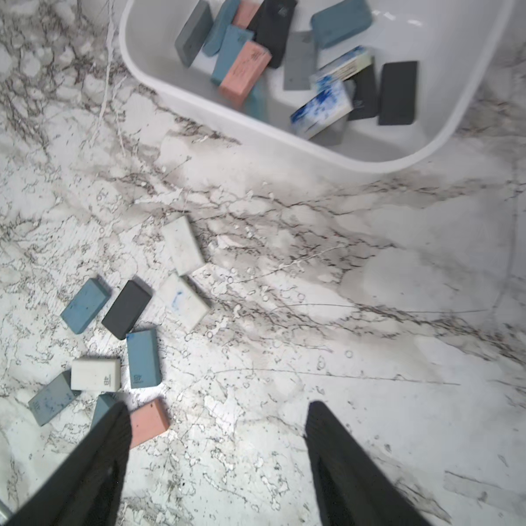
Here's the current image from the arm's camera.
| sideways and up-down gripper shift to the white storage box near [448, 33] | right 170 mm; up 128 mm |
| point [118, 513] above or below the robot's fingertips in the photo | below |
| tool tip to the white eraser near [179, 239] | 180 mm |
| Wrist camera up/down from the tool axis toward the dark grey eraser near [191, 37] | up |
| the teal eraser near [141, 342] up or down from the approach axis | down |
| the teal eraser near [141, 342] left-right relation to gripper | left |
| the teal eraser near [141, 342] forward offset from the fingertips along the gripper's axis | 137 mm |
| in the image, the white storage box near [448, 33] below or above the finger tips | above |
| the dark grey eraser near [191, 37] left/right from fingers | left 28 mm |
